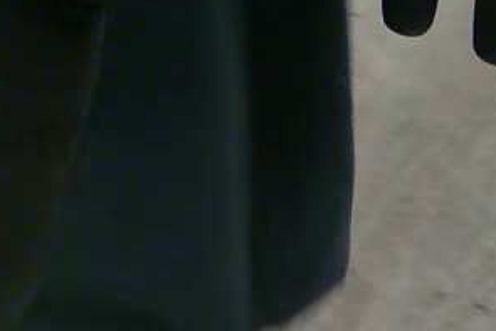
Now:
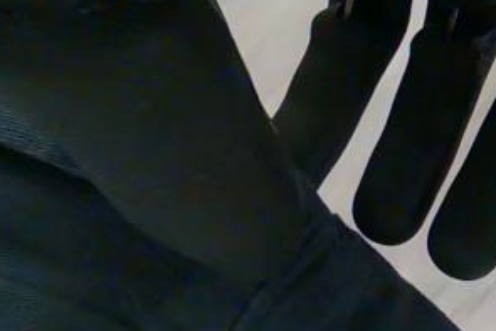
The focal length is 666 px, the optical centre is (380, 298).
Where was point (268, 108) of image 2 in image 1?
hidden
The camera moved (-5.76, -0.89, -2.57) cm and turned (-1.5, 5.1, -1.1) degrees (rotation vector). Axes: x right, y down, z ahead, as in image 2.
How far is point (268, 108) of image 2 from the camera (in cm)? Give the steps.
Match in image 1: hidden, so can't triangulate
Depth ≈ 69.1 cm
